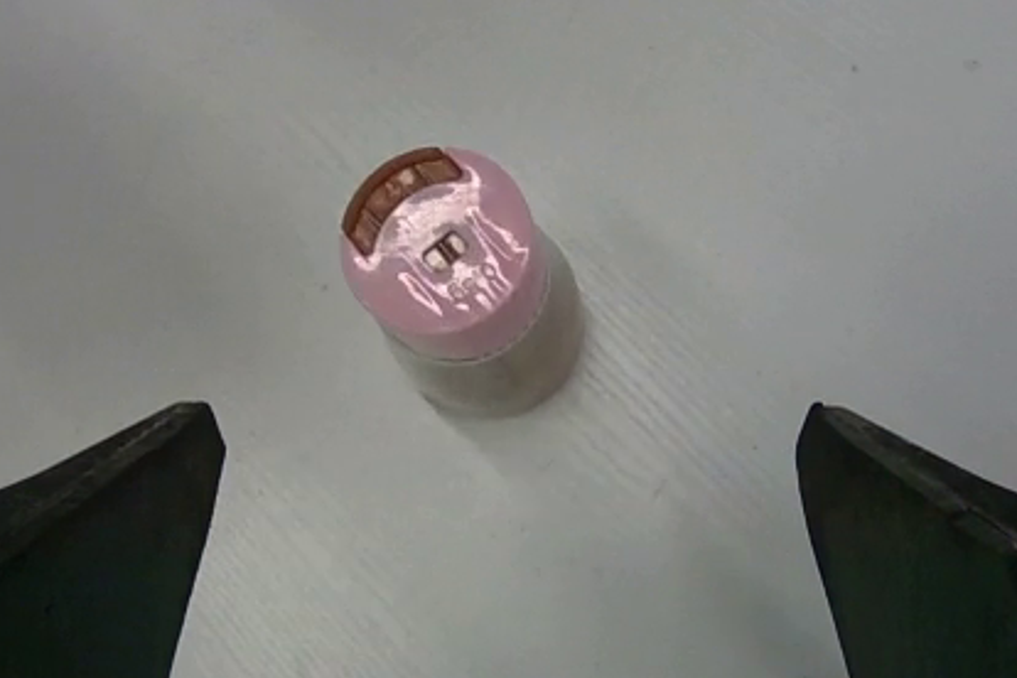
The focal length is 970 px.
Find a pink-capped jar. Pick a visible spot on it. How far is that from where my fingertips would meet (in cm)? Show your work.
Where the fingertips would meet: pixel (503, 424), depth: about 14.9 cm
Pink-capped jar: pixel (470, 293), depth: about 22.3 cm
Forward = object depth - fingertip depth = 22.3 - 14.9 = 7.4 cm
Right of the fingertips: about -0.7 cm
Down from the fingertips: about -2.0 cm
Straight-line distance = sqrt(forward^2 + right^2 + down^2) = sqrt(7.4^2 + (-0.7)^2 + (-2.0)^2) = 7.7 cm
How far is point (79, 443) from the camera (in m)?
0.34
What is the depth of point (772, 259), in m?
0.32
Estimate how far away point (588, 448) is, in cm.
31.5
